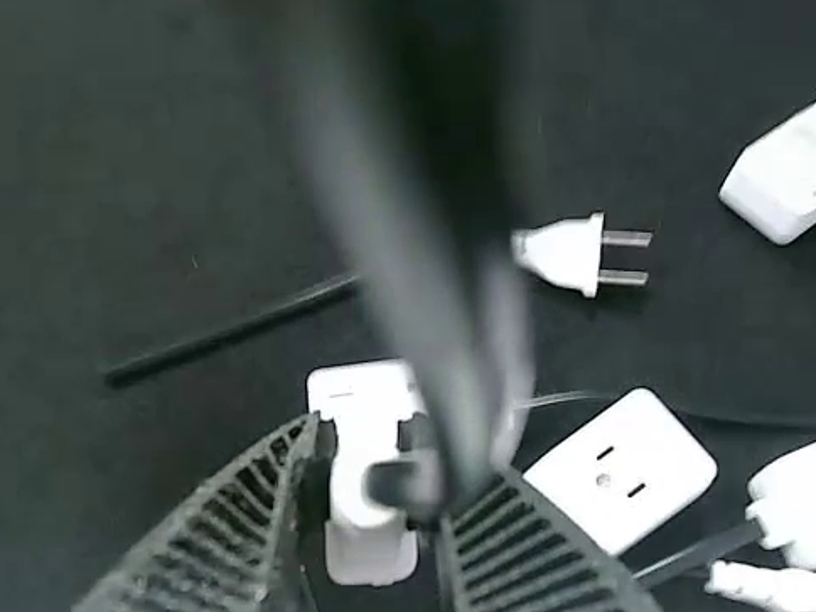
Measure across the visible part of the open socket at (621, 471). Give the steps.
Real size ≈ 3.1 cm
Endpoints: (585, 423), (661, 524)
Size in the image = √((661 − 585)² + (524 − 423)²) = 126 px
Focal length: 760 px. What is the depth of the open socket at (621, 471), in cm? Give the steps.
Distance from the camera = focal length × real size / size in the image = 760 × 3.1 / 126 = 18.7 cm
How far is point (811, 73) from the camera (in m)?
0.28
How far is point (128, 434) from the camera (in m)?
0.22
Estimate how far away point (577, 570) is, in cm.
8.7
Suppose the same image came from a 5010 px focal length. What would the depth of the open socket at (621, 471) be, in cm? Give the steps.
Distance from the camera = focal length × real size / size in the image = 5010 × 3.1 / 126 = 123.3 cm
